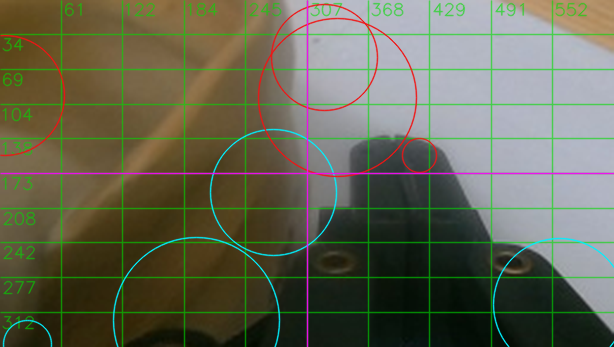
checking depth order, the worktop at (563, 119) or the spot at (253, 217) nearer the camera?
The spot at (253, 217)
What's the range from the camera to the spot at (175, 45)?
0.159 m
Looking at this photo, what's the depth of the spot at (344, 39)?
0.166 m
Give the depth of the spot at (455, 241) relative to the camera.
0.077 m
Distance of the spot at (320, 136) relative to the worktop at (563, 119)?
0.072 m
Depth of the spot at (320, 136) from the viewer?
0.144 m
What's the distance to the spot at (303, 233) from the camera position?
0.112 m
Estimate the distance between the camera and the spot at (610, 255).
0.122 m
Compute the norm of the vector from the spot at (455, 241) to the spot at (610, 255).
0.070 m
